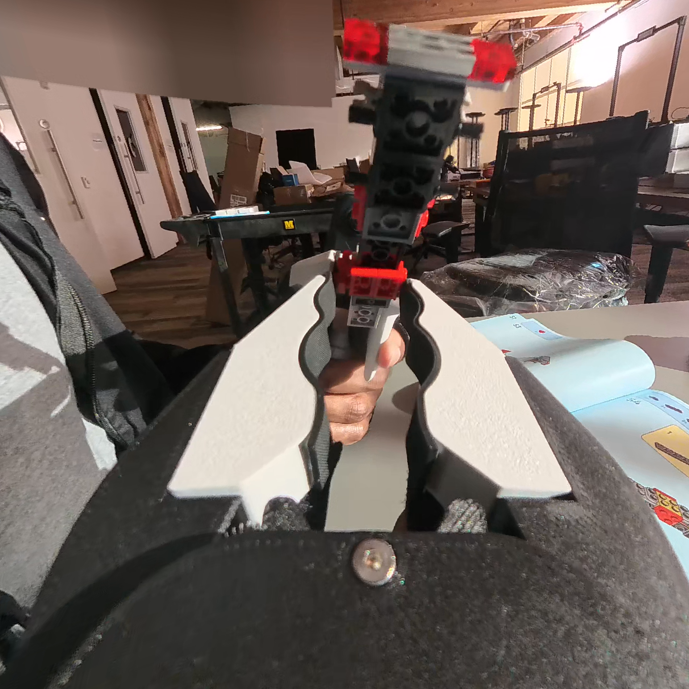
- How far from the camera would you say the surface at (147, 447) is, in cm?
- 7.5 cm
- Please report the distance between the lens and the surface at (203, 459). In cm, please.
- 7.2 cm
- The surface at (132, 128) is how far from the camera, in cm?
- 485.6 cm
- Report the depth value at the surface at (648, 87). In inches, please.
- 126.6 in
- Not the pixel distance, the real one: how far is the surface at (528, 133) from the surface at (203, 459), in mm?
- 1482 mm
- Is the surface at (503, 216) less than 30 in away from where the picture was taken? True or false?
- False
